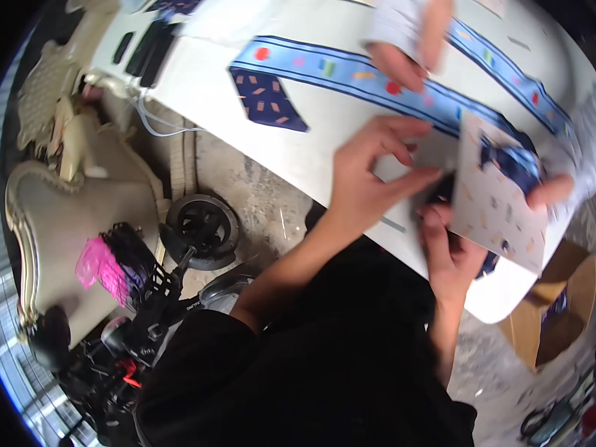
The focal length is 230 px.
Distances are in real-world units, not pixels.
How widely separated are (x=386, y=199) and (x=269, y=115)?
0.201 m

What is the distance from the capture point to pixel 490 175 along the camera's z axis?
13.3 centimetres

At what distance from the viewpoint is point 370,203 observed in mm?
208

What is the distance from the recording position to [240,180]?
3.795 feet

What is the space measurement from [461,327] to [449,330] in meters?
1.043

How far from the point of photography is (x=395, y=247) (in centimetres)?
28.4

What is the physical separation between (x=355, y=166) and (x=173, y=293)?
33.07 inches

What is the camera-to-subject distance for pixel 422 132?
0.603ft

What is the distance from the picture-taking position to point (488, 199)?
0.424 feet

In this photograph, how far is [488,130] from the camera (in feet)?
0.469

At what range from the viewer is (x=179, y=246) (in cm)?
84.8

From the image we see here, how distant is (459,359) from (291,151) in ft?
5.087

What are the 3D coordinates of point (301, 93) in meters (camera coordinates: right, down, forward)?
(0.001, -0.178, 0.276)

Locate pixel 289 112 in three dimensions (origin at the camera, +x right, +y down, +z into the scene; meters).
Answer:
(-0.015, -0.150, 0.283)

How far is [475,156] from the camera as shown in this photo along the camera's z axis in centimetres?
13.9

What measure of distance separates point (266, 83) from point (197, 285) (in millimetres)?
1375

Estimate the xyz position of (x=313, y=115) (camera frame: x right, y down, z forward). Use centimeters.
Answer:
(1.8, -14.5, 28.1)
